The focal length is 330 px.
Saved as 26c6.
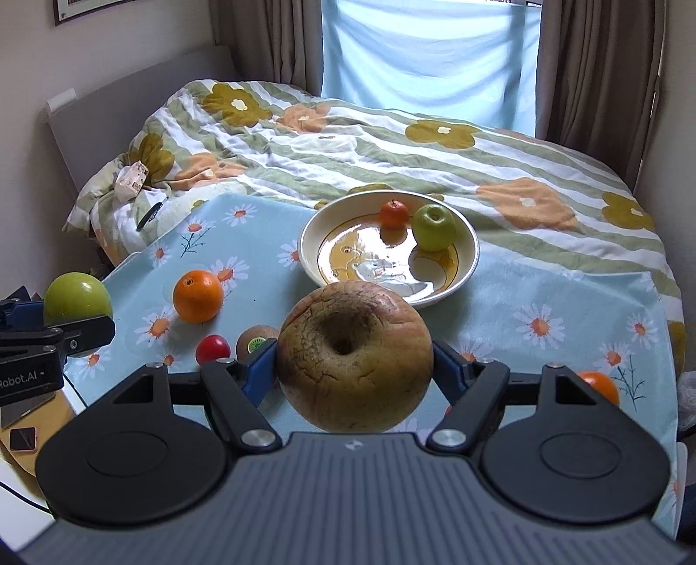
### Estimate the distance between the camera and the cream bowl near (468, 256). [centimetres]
33.4 cm.

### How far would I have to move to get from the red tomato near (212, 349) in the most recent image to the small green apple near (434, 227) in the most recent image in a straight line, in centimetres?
25.3 cm.

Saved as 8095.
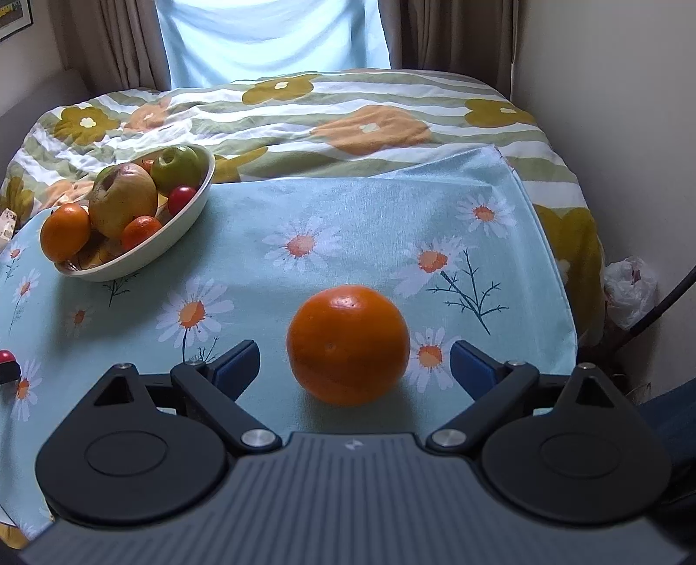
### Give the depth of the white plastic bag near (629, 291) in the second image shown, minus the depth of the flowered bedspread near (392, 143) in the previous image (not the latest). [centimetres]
-55.2 cm.

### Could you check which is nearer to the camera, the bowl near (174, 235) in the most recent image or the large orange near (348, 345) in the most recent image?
The large orange.

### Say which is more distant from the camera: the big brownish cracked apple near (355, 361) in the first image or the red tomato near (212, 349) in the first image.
The red tomato.

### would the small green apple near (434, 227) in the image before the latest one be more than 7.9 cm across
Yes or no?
No.

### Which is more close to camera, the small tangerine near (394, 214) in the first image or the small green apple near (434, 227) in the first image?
The small green apple.

